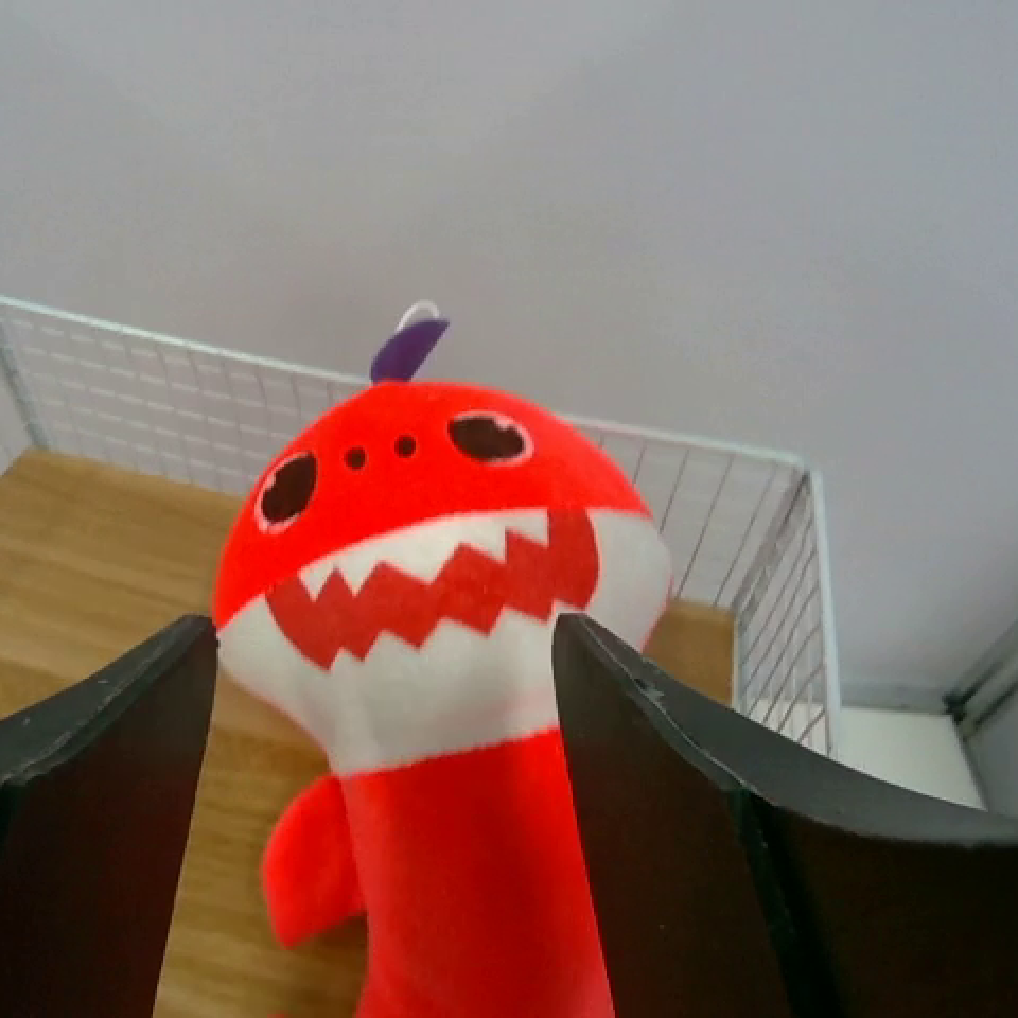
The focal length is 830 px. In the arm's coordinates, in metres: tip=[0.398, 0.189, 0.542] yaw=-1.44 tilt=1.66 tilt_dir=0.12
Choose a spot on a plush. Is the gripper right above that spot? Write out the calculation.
Plush: pixel (410, 550)
Where the gripper would land: (388, 743)
Gap right in the image ~ 0.005 m
Gap up in the image ~ 0.033 m
Image right, in the arm's axes = (cos(yaw), sin(yaw)) = (cos(-1.44), sin(-1.44)) = (0.130, -0.991)
Image up, in the arm's axes = (-sin(yaw), cos(yaw)) = (0.991, 0.130)
Move = gap right * image right + gap up * image up = 0.005 * (0.130, -0.991) + 0.033 * (0.991, 0.130) = (0.033, -0.001) m
Goal = tip + move = (0.398, 0.189) + (0.033, -0.001) = (0.431, 0.188) m
Distance to move = sqrt(0.033**2 + (-0.001)**2) = 0.033 m
Lined up (within 0.02 m)? 0.033 >= 0.02, so no
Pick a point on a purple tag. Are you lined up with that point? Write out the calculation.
Purple tag: pixel (414, 340)
Where the gripper would land: (388, 743)
Gap right in the image ~ 0.008 m
Gap up in the image ~ 0.121 m
Image right, in the arm's axes = (cos(yaw), sin(yaw)) = (cos(-1.44), sin(-1.44)) = (0.130, -0.991)
Image up, in the arm's axes = (-sin(yaw), cos(yaw)) = (0.991, 0.130)
Move = gap right * image right + gap up * image up = 0.008 * (0.130, -0.991) + 0.121 * (0.991, 0.130) = (0.121, 0.008) m
Goal = tip + move = (0.398, 0.189) + (0.121, 0.008) = (0.519, 0.197) m
Distance to move = sqrt(0.121**2 + 0.008**2) = 0.121 m
Lined up (within 0.02 m)? 0.121 >= 0.02, so no
